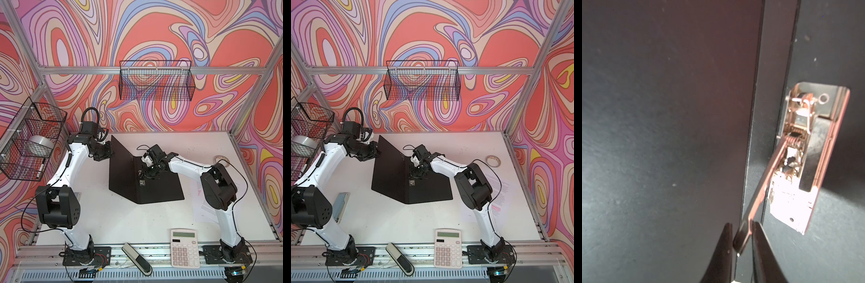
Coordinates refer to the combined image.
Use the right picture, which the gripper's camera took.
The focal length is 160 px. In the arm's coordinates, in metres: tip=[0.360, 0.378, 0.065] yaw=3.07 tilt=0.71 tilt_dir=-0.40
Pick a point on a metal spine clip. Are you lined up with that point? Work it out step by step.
Metal spine clip: pixel (805, 157)
Where the gripper would land if lowered vertically: (741, 229)
Offset right in the picture ≈ 0.021 m
Offset up in the picture ≈ 0.037 m
Picture right, in the arm's axes = (cos(yaw), sin(yaw)) = (cos(3.07), sin(3.07)) = (-0.997, 0.072)
Picture up, in the arm's axes = (-sin(yaw), cos(yaw)) = (-0.072, -0.997)
Move = offset right × picture right + offset up × picture up = 0.021 × (-0.997, 0.072) + 0.037 × (-0.072, -0.997) = (-0.024, -0.035) m
New position = tip + move = (0.360, 0.378) + (-0.024, -0.035) = (0.336, 0.343) m
Distance to move = √((-0.024)² + (-0.035)²) = 0.042 m
Lined up (within 0.02 m)? 0.042 ≥ 0.02, so no
